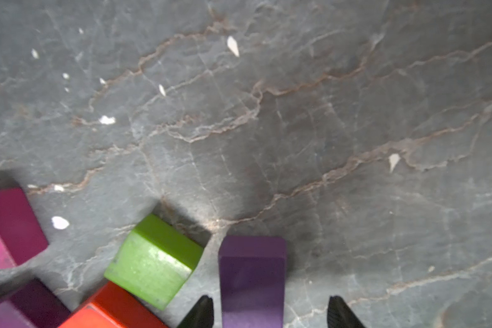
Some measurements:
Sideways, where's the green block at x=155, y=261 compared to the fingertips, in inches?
left by 2.0 inches
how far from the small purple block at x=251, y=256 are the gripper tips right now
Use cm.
approx. 2.7 centimeters
